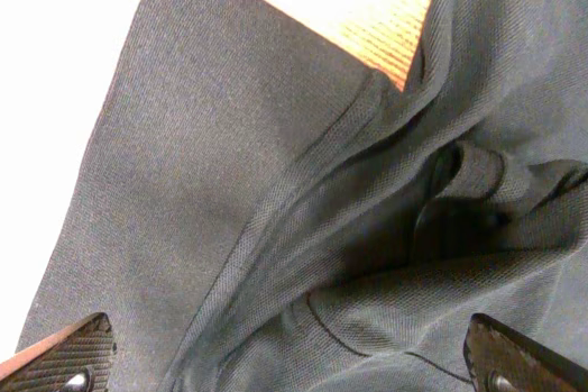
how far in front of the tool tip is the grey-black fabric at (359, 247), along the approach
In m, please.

0.055

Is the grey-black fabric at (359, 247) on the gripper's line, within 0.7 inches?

no

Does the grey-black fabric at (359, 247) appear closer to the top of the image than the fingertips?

yes

